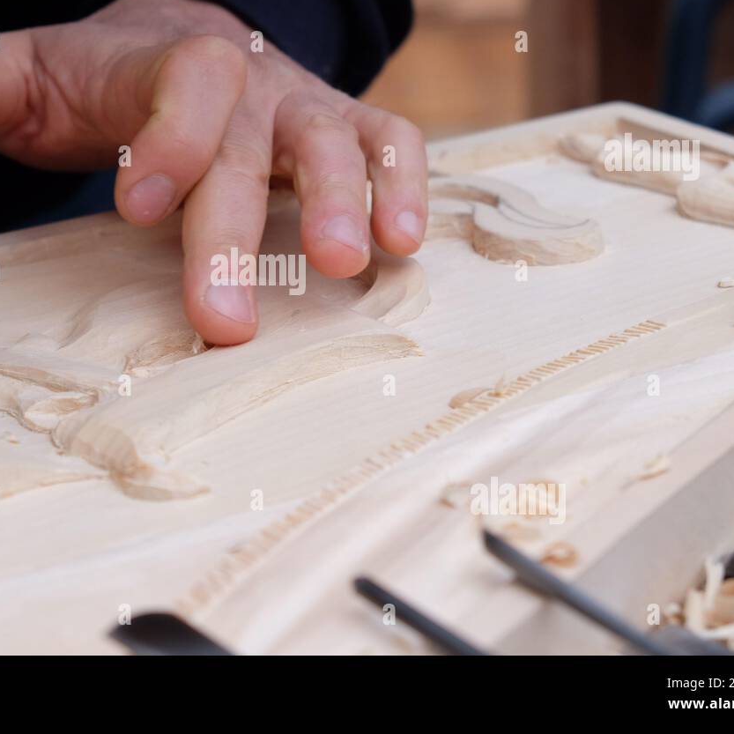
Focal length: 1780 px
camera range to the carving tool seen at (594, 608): 55.8 centimeters.
